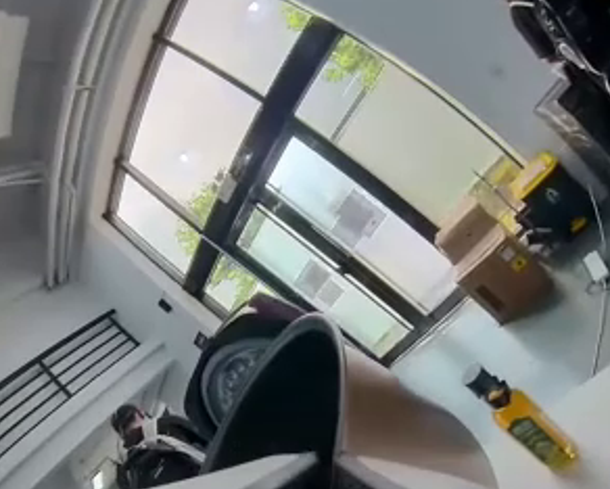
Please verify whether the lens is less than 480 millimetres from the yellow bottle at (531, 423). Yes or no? Yes.
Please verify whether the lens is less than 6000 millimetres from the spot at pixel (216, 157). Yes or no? Yes.
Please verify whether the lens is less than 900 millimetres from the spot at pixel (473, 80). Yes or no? No.
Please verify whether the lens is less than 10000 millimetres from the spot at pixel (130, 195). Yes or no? Yes.
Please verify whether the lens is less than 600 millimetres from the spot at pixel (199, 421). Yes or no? Yes.
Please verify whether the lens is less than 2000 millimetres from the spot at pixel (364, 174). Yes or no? No.
